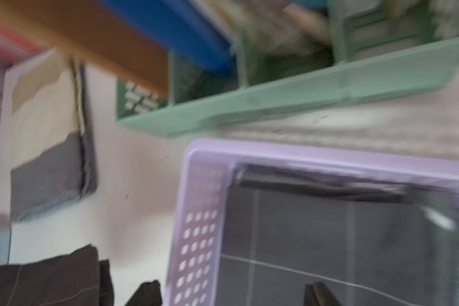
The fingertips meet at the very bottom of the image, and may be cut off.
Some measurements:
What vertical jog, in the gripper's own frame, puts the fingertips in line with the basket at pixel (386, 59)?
5.9 centimetres up.
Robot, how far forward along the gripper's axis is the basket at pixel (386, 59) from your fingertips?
13.0 centimetres.
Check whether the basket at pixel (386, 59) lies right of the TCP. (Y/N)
Y.
